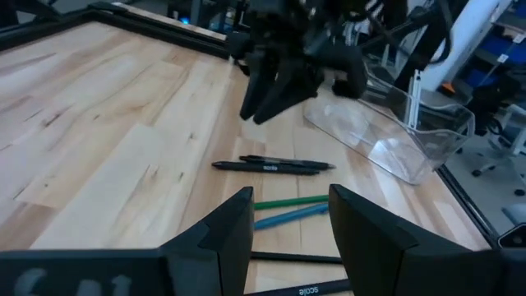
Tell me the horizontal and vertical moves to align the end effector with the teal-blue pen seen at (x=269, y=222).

7 millimeters left, then 109 millimeters down.

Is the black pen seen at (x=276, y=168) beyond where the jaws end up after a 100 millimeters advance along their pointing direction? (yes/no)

Yes.

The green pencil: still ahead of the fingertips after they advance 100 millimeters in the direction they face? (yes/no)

Yes.

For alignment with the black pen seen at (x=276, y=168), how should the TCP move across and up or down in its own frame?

3 millimeters right, then 86 millimeters down.

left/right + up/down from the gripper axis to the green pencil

55 millimeters right, then 114 millimeters down.

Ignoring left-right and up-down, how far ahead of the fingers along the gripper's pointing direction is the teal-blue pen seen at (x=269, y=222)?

Approx. 138 millimeters.

